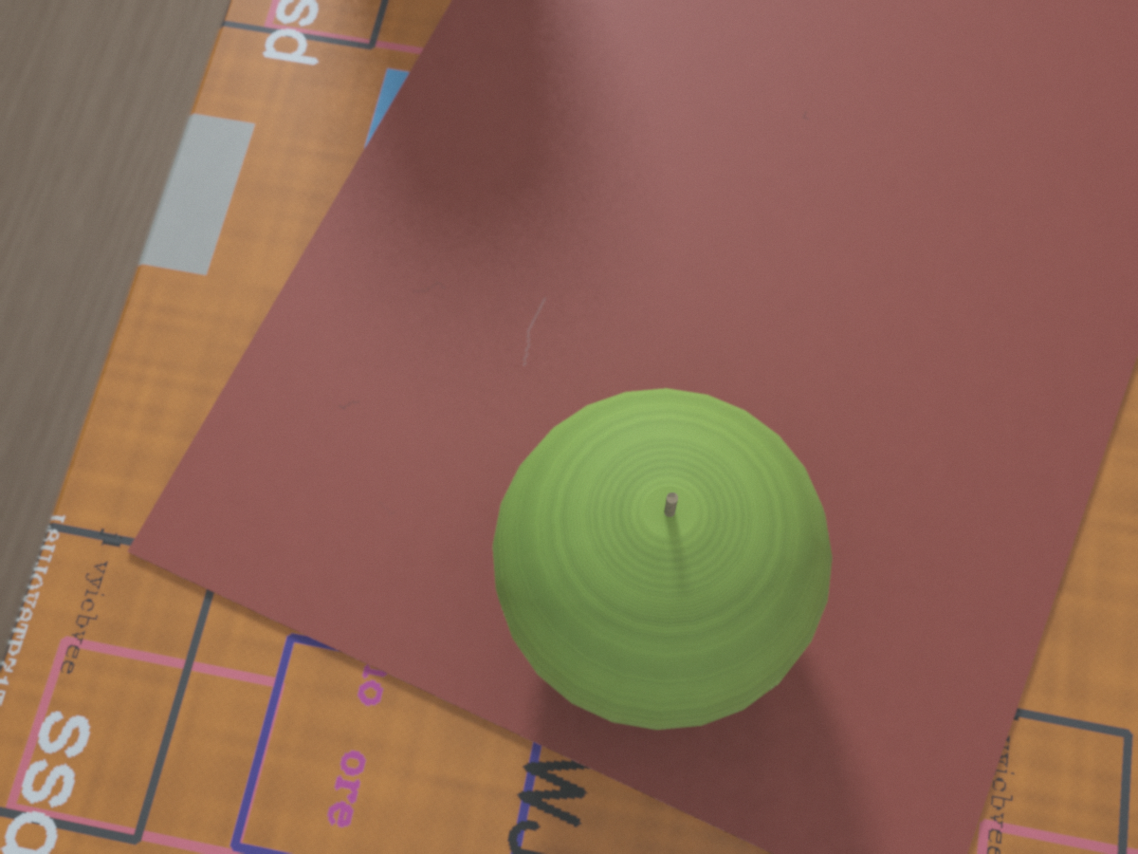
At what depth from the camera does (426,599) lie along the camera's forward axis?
36.9 cm

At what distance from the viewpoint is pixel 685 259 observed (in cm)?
40.4

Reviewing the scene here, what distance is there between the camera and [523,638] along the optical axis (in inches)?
12.49

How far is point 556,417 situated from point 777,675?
108 mm

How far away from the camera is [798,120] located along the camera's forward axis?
0.42 metres

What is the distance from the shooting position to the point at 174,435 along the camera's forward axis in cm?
38.8

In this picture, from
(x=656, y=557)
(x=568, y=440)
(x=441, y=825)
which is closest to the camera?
(x=656, y=557)

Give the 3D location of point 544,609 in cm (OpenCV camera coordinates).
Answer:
(-0.5, 4.1, 30.5)

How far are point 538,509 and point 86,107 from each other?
138.8cm

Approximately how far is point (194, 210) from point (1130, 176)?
285 mm

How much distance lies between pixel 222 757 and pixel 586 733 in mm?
96

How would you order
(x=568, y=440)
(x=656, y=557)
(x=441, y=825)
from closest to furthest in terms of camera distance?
1. (x=656, y=557)
2. (x=568, y=440)
3. (x=441, y=825)

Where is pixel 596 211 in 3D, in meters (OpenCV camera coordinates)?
(0.008, -0.065, 0.410)

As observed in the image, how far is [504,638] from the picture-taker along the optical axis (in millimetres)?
365

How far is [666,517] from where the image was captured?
0.975ft

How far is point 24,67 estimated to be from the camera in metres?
1.55

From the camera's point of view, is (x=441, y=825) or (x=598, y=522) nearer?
(x=598, y=522)

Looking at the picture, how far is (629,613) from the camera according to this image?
0.969 ft

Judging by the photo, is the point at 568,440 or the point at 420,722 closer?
the point at 568,440

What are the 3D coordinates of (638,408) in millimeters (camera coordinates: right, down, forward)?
(16, -4, 316)

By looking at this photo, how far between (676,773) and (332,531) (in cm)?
11.4

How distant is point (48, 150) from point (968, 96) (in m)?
1.31
